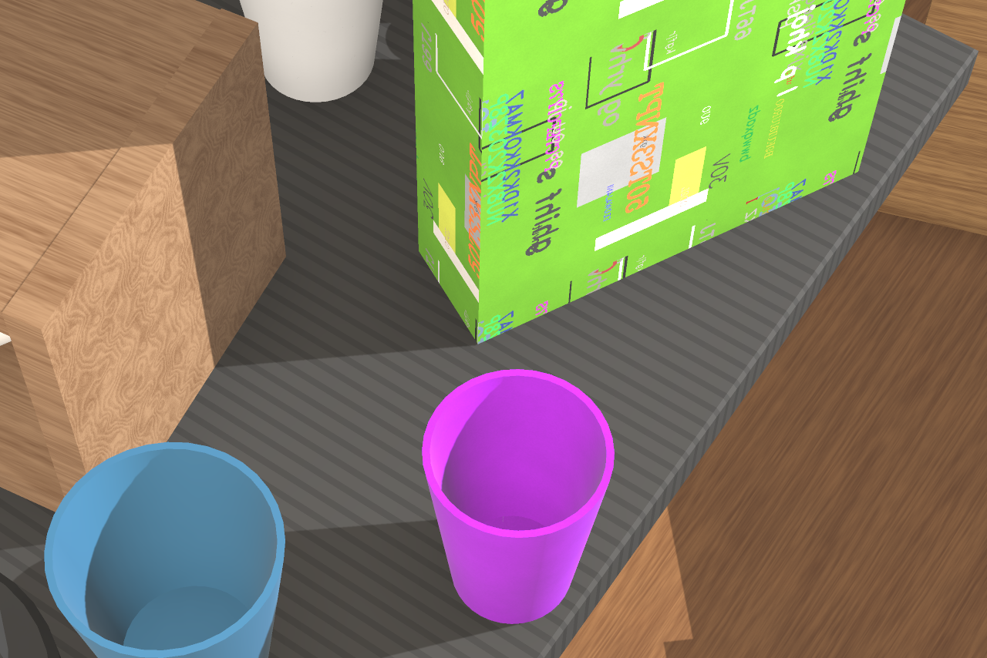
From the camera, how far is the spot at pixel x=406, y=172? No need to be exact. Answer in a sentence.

From the lens, the spot at pixel x=406, y=172 is about 99 cm away.

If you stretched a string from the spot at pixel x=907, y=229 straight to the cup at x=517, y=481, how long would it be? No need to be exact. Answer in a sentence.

From the spot at pixel x=907, y=229 to the cup at x=517, y=481 it is 120 cm.

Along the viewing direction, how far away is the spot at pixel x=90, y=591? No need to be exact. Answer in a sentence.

The camera is separated from the spot at pixel x=90, y=591 by 82 cm.

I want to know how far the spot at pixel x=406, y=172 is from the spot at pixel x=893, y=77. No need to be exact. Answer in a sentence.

In the real scene, the spot at pixel x=406, y=172 and the spot at pixel x=893, y=77 are separated by 25 cm, point to point.

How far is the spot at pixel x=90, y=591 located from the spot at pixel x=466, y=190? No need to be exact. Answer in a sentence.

From the spot at pixel x=90, y=591 to the spot at pixel x=466, y=190 it is 22 cm.

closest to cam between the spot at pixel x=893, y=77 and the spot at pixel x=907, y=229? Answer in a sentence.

Of the spot at pixel x=893, y=77 and the spot at pixel x=907, y=229, nearest the camera position is the spot at pixel x=893, y=77.

